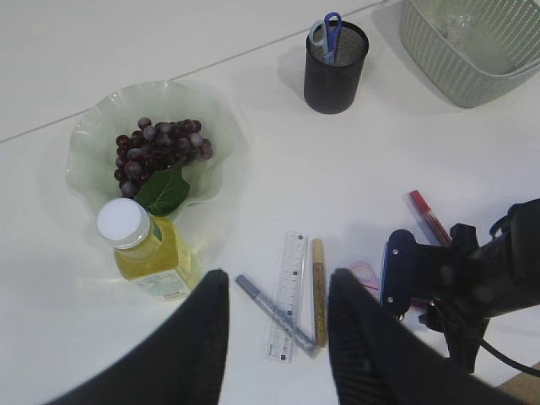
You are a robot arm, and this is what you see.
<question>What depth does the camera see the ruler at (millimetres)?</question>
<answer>Roughly 513 millimeters.</answer>
